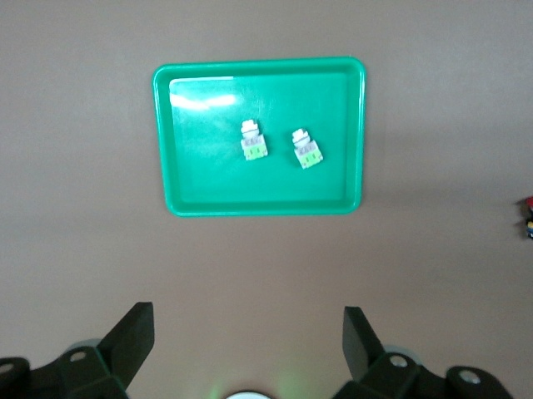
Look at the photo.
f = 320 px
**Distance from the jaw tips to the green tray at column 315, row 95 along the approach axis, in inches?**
15.2

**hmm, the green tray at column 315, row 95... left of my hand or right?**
right

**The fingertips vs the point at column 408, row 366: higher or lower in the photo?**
higher

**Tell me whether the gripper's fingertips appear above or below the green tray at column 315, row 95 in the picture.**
below

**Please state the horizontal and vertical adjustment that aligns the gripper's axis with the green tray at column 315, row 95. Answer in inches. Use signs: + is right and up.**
[3.4, 8.1]

